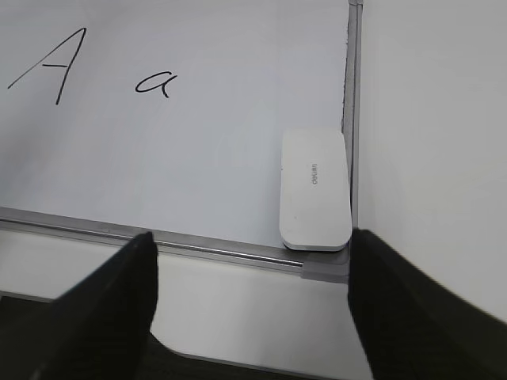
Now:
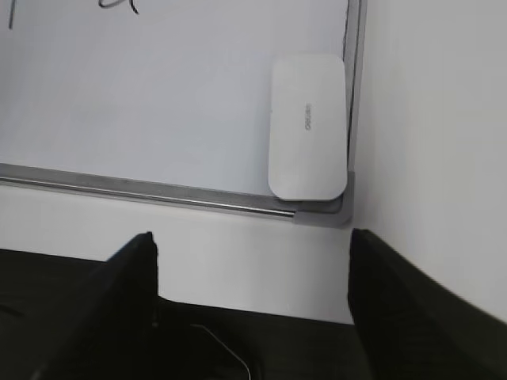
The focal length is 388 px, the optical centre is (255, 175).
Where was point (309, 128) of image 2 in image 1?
[316, 183]
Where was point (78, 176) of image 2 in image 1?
[100, 225]
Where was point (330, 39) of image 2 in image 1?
[331, 122]
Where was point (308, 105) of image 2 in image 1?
[314, 164]
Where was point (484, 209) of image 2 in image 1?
[481, 266]
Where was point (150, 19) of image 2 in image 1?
[178, 102]
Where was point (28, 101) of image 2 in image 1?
[64, 161]
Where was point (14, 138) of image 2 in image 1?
[45, 190]
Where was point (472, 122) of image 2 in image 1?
[460, 191]
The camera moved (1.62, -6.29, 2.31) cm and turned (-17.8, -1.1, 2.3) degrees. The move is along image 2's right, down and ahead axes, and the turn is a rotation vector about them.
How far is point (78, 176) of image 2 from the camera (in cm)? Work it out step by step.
Match in image 1: (100, 225)
Lens distortion: small
Without the rotation = (100, 225) rotated by (17.8, 1.1, -2.3) degrees = (107, 110)
Shift in y = 110 - 176 = -66 px
Pixels from centre = 110 - 175 = -65 px
Depth = (focal length * move down - pixels from centre * move ahead) / shift = (388 * (-6.29) - (-65) * 2.31) / (-66) = (-2440.52 - (-150.15)) / (-66) = -2290.37 / (-66) = 34.7 cm
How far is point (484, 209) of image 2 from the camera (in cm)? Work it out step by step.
Match in image 1: (481, 266)
Lens distortion: small
Without the rotation = (481, 266) rotated by (17.8, 1.1, -2.3) degrees = (487, 135)
Shift in y = 135 - 209 = -74 px
Pixels from centre = 135 - 175 = -40 px
Depth = (focal length * move down - pixels from centre * move ahead) / shift = (388 * (-6.29) - (-40) * 2.31) / (-74) = (-2440.52 - (-92.4)) / (-74) = -2348.12 / (-74) = 31.7 cm
